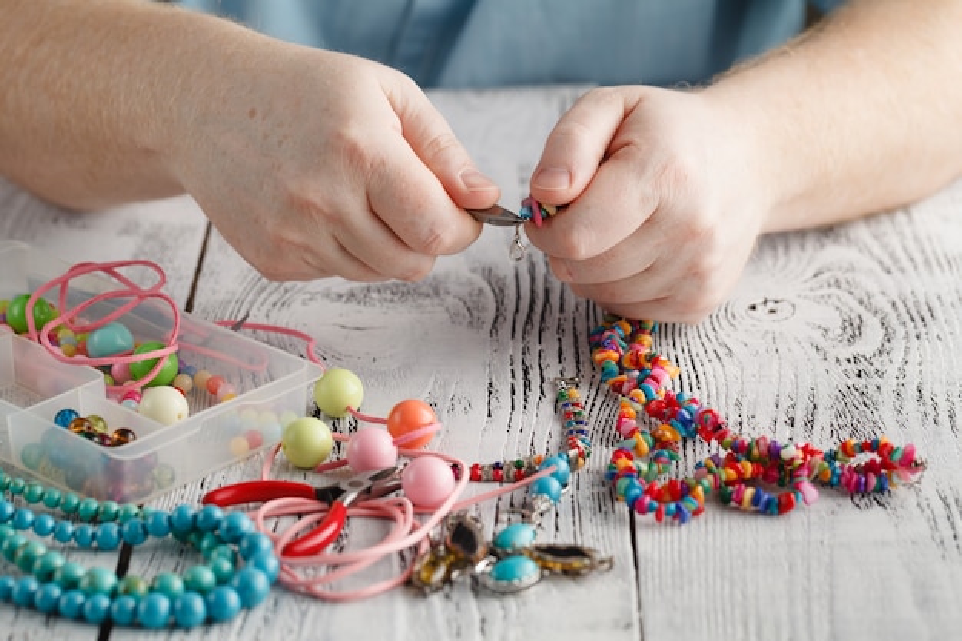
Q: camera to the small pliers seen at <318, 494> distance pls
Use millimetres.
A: approximately 937 millimeters
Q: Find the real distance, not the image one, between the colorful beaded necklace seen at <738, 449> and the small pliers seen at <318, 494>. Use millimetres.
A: approximately 210 millimeters
